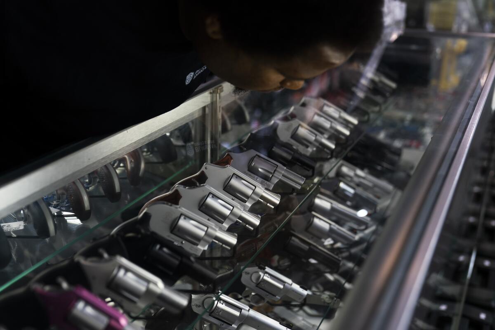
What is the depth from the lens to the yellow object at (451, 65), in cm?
196.9
